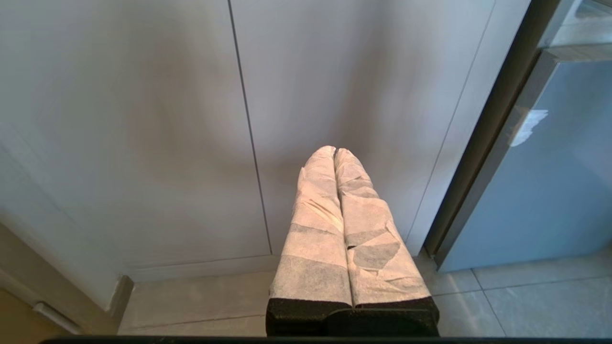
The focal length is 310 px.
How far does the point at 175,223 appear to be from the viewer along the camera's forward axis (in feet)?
2.729

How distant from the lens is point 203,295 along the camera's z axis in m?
1.008

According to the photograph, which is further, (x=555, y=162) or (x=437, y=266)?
(x=437, y=266)

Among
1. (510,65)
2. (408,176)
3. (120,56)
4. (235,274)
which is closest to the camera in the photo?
(120,56)

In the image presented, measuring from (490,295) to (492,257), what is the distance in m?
0.129

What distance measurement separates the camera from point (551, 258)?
1.114 metres

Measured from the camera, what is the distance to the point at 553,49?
58.7 cm

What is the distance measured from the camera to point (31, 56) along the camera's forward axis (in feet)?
1.652

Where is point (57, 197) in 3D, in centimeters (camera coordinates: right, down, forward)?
(-53.8, 5.4, 70.0)

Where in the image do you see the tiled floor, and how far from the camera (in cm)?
(501, 301), 102.2 cm

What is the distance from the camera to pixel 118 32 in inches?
19.64

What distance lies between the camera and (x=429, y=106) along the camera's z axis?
68.2 cm

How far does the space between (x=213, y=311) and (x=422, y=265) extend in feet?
2.355

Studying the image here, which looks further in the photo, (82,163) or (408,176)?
(408,176)

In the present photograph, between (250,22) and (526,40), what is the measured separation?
52.6 cm

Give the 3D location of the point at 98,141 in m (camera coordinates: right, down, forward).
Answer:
(-0.402, -0.062, 0.627)

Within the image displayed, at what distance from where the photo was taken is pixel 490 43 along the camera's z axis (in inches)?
23.47

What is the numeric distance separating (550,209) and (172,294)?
1.146 metres
